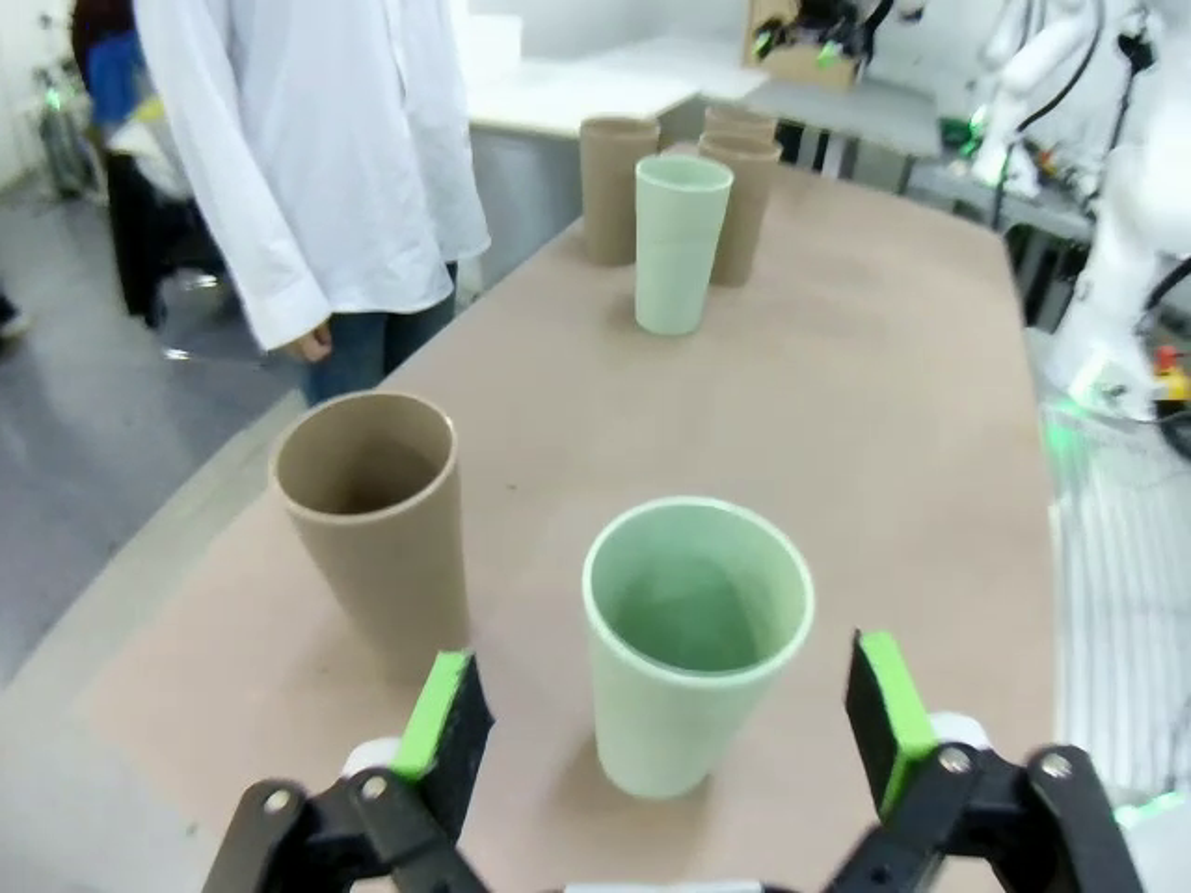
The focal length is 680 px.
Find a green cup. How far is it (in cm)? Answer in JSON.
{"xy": [683, 190], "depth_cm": 54.2}
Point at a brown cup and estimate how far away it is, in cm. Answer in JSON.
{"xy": [365, 469], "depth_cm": 34.4}
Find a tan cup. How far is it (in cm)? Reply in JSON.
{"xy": [750, 157], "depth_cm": 62.5}
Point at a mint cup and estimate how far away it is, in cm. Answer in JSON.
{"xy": [696, 586], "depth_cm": 30.8}
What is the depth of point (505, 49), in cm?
151.7
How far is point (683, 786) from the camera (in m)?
0.318
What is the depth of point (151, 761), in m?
0.316
